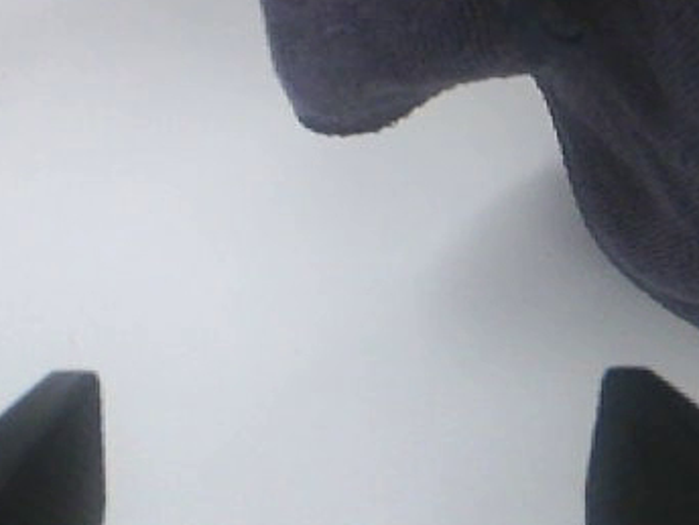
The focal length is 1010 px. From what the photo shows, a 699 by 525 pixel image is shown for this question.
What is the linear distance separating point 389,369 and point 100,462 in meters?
0.097

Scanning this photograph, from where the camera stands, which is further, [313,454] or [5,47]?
[5,47]

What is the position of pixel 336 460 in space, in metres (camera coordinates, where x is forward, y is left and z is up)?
(0.206, 0.003, -0.039)

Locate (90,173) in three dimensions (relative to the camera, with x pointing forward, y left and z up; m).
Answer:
(0.250, 0.064, 0.022)

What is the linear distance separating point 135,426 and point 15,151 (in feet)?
0.277

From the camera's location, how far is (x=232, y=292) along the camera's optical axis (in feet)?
0.744

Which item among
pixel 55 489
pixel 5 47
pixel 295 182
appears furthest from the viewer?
pixel 5 47

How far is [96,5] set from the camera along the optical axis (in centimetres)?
27.4

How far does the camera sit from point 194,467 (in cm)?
21.2

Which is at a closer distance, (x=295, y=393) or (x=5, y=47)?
(x=295, y=393)

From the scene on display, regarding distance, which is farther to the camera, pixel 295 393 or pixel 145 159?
pixel 145 159

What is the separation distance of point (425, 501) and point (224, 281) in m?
0.066

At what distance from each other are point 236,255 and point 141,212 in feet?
0.093

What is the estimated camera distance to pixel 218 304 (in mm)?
226

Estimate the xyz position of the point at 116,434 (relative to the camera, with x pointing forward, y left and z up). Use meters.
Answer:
(0.219, 0.049, -0.036)

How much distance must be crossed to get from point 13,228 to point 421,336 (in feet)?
0.347

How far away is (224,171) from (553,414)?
0.095 metres

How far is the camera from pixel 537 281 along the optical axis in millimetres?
212

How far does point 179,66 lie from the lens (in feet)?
0.846

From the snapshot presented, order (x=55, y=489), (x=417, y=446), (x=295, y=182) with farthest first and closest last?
1. (x=295, y=182)
2. (x=417, y=446)
3. (x=55, y=489)

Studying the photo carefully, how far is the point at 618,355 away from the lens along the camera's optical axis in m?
0.202

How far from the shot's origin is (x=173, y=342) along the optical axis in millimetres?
225

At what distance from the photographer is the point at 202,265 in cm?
23.2
